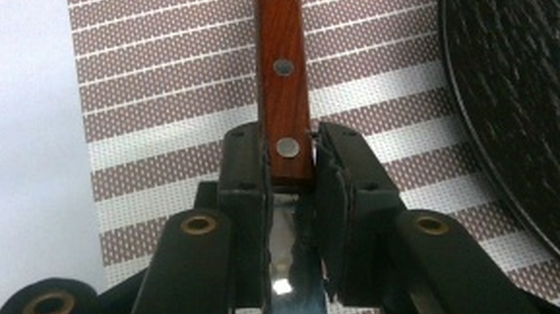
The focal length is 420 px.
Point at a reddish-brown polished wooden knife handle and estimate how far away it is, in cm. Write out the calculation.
Location: (280, 35)
Edges: (258, 68), (304, 65)
Apparent span = sqrt((304 - 258)^2 + (68 - 65)^2) = 46 px
True span ≈ 1.2 cm
Distance = focal length * true span / apparent span = 420 * 1.2 / 46 = 11.0 cm
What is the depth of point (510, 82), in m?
0.141
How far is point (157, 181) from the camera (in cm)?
15.0
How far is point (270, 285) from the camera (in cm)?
8.8
